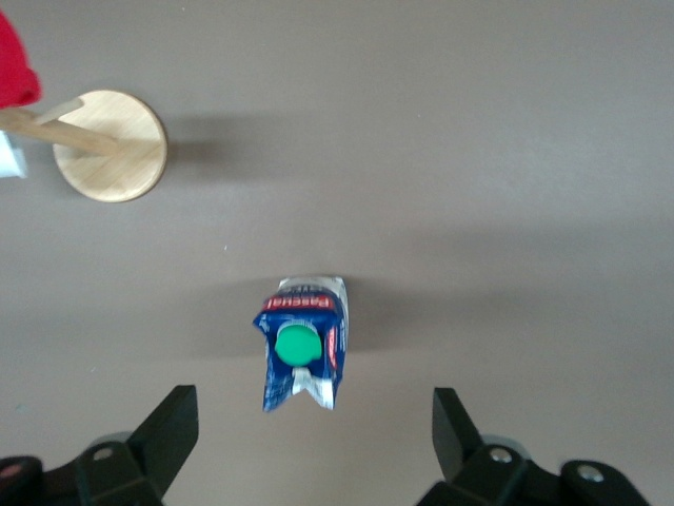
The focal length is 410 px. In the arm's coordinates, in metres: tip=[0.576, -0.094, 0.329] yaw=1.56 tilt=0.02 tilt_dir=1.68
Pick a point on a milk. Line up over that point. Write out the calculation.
Milk: pixel (301, 342)
Spot straight below the gripper: (322, 322)
Gap right in the image ≈ -0.016 m
Gap up in the image ≈ -0.012 m
Image right, in the arm's axes = (cos(yaw), sin(yaw)) = (cos(1.56), sin(1.56)) = (0.011, 1.000)
Image up, in the arm's axes = (-sin(yaw), cos(yaw)) = (-1.000, 0.011)
Move = gap right × image right + gap up × image up = -0.016 × (0.011, 1.000) + (-0.012) × (-1.000, 0.011) = (0.012, -0.016) m
Goal = tip + move = (0.576, -0.094) + (0.012, -0.016) = (0.588, -0.110) m
Distance to move = √(0.012² + (-0.016)²) = 0.02000 m
Already lined up (within 0.02 m)? 0.02000 ≥ 0.02, so no
